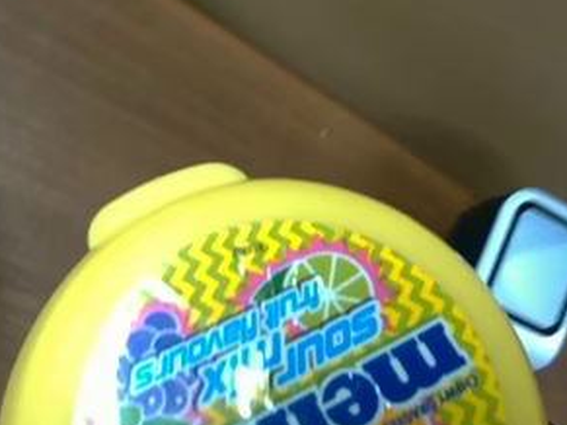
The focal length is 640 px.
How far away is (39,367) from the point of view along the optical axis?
65 millimetres

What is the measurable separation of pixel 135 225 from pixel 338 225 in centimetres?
2.3

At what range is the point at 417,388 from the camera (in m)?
0.066

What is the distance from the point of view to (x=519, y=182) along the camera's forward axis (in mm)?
530

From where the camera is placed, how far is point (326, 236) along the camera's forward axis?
0.239ft

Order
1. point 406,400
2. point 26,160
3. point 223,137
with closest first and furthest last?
point 406,400 → point 26,160 → point 223,137

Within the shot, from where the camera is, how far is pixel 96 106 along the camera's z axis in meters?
0.429

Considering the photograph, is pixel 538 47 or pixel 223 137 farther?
pixel 223 137

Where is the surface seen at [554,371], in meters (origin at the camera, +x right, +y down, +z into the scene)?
(0.224, 0.131, 0.522)

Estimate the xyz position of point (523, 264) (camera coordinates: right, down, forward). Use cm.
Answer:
(16.6, 3.6, 43.8)

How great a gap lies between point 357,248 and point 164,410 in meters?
0.027

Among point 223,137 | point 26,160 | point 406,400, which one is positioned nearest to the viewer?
point 406,400

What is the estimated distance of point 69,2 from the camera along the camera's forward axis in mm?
441

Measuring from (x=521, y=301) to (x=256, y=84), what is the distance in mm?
249

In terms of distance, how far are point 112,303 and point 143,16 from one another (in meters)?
0.431

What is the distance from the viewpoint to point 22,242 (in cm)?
38.7

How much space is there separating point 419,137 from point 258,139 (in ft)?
0.478

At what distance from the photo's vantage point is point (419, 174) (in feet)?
1.713

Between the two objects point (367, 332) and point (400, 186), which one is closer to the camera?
point (367, 332)

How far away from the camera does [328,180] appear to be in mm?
486

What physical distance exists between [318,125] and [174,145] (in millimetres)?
119

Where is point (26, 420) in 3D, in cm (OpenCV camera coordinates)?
(-2.5, 2.1, 6.3)

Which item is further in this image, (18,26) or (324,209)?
(18,26)
